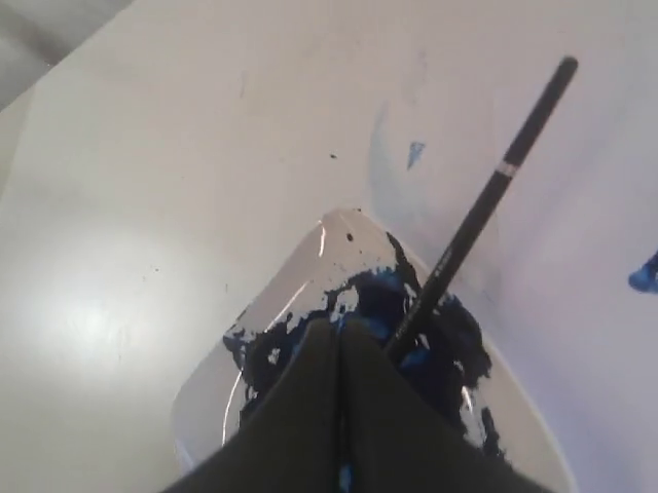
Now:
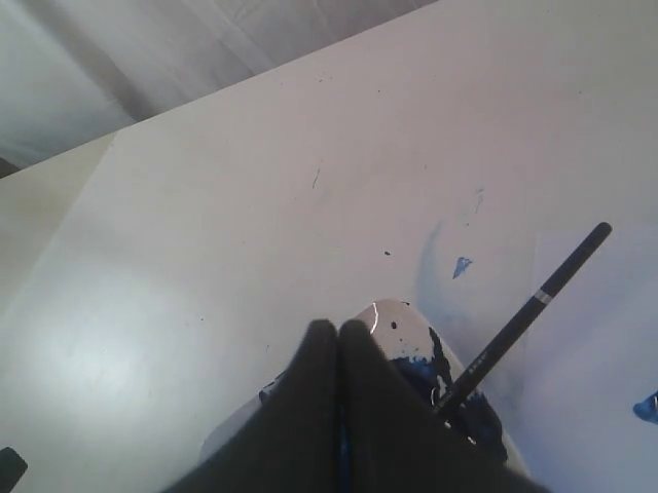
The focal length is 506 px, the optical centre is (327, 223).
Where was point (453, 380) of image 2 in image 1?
[421, 286]
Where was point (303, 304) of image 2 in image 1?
[254, 232]
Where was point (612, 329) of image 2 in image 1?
[592, 190]
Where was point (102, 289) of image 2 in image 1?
[55, 256]
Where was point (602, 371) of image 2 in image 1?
[587, 242]
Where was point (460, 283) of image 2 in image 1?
[415, 174]
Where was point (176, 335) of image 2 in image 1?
[134, 291]
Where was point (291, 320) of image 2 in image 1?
[244, 253]
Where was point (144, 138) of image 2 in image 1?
[63, 81]
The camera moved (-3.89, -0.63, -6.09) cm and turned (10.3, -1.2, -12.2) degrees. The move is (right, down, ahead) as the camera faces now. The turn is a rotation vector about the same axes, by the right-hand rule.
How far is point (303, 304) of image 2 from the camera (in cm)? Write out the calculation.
Match in image 1: (254, 232)
Lens distortion: small
With the camera's turn undone = (254, 232) rotated by (-10.3, 1.2, 12.2) degrees = (254, 309)
Shift in x = 254 - 303 = -49 px
Pixels from centre = 254 - 327 = -73 px
Depth = (focal length * move right - pixels from centre * move ahead) / shift = (506 * (-3.89) - (-73) * (-6.09)) / (-49) = (-1968.34 - 444.57) / (-49) = -2412.91 / (-49) = 49.2 cm
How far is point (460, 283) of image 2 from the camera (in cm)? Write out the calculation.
Match in image 1: (415, 174)
Lens distortion: small
With the camera's turn undone = (415, 174) rotated by (-10.3, 1.2, 12.2) degrees = (425, 286)
Shift in x = 425 - 460 = -35 px
Pixels from centre = 425 - 327 = 98 px
Depth = (focal length * move right - pixels from centre * move ahead) / shift = (506 * (-3.89) - 98 * (-6.09)) / (-35) = (-1968.34 - (-596.82)) / (-35) = -1371.52 / (-35) = 39.2 cm
